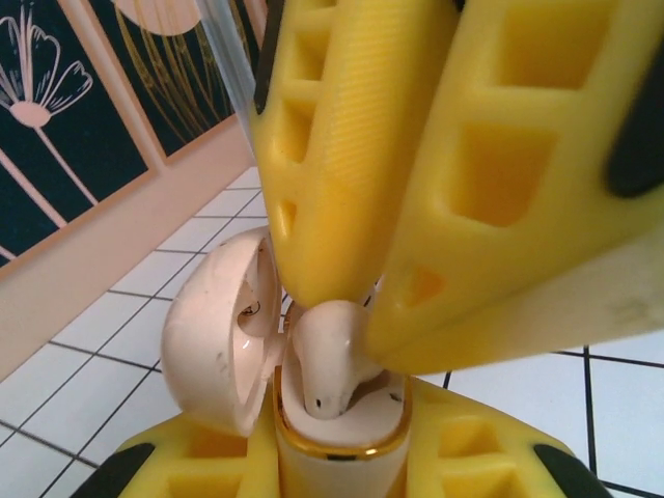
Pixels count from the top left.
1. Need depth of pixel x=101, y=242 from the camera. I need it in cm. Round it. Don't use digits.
Fifty-nine centimetres
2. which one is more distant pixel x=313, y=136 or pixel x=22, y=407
Pixel x=22, y=407
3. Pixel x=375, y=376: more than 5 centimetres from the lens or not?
Yes
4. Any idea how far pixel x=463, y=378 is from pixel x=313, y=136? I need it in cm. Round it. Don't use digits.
Thirty-two centimetres
